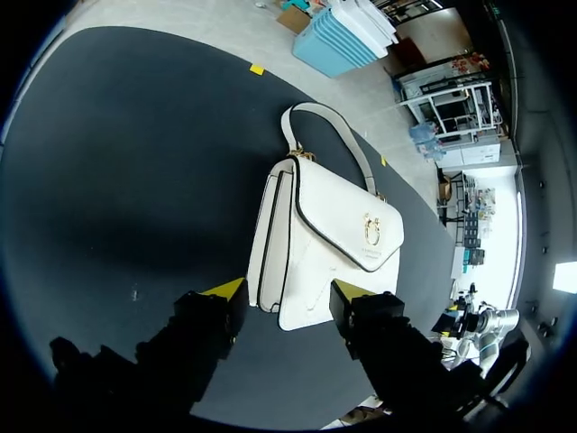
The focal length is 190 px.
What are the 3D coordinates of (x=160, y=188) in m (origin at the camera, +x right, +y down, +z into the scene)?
(-0.103, -0.021, 0.128)

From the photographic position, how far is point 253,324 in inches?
6.76

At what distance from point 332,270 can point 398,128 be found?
305.3 centimetres

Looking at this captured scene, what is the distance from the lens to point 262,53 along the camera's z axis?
3.417 feet

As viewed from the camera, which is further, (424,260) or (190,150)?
(424,260)

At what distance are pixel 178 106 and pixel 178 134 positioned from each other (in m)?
0.030

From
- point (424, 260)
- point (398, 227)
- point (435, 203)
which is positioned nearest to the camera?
point (398, 227)

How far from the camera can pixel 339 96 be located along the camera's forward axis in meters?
1.511

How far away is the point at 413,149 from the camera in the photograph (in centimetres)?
266.8

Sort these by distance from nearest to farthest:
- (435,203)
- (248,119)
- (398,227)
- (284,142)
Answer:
(248,119), (284,142), (398,227), (435,203)

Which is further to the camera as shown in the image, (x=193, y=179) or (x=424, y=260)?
(x=424, y=260)

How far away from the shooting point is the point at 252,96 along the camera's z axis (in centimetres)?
17.5

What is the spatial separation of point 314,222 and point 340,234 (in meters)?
0.030

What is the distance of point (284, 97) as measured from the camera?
19.8cm

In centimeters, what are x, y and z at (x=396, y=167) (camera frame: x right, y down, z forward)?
(138.1, -60.5, 211.2)

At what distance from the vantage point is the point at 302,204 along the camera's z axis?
0.434 ft

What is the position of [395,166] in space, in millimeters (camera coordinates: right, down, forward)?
(1361, -612, 2101)

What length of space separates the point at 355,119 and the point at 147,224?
1.937 meters

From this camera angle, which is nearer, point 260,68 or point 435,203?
point 260,68

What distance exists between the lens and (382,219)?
0.649 ft

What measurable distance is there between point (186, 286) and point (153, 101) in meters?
0.168

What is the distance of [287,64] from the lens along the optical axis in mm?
1168

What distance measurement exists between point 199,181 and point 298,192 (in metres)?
0.084
